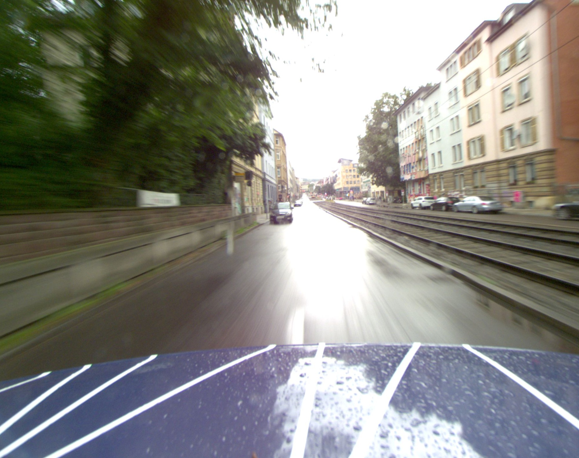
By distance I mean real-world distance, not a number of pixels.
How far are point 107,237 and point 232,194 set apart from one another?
12.7 metres

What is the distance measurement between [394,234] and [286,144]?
72.6 m

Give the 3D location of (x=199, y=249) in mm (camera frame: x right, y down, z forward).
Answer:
(-2737, 580, 9366)

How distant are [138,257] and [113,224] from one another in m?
3.04

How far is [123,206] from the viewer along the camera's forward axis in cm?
981

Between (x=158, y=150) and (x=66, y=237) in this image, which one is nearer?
(x=66, y=237)

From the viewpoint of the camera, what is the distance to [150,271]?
6.59m

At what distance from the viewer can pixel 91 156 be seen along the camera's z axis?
803cm

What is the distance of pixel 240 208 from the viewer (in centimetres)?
2395

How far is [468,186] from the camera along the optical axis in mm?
27598

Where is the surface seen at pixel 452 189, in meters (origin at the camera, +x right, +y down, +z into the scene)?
(19.42, -4.67, 30.76)

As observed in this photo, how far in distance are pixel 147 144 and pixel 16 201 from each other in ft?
22.5

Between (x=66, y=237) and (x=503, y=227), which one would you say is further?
(x=503, y=227)

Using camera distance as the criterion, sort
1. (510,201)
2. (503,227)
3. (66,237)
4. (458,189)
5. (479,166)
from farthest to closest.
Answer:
(458,189) > (479,166) > (510,201) > (503,227) > (66,237)

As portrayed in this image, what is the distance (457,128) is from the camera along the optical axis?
2834cm

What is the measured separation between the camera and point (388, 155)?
5398cm

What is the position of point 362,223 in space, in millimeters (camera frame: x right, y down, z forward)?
(3775, -324, 13830)

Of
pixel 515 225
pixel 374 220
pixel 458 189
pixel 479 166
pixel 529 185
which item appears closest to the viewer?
pixel 515 225

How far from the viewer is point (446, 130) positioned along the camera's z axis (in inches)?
1210

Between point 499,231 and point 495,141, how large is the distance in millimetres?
19214

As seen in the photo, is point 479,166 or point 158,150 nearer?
point 158,150

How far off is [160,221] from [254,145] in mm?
8186

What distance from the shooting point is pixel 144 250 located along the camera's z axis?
644cm
